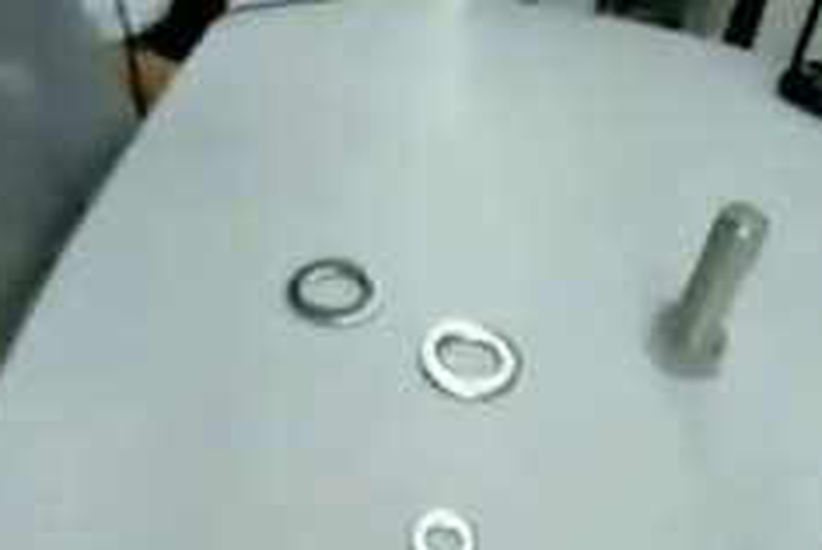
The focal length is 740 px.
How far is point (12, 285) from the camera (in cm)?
29.0
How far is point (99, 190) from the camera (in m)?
0.317
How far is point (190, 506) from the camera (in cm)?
21.1
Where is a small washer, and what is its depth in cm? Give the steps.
Pixel: (459, 331)
Opposite edges: (421, 360), (515, 360)
Size in pixels = 515 - 421 = 94 px
Real size ≈ 3.4 cm
Distance from the camera = focal length * real size / size in pixels = 740 * 3.4 / 94 = 26.8 cm
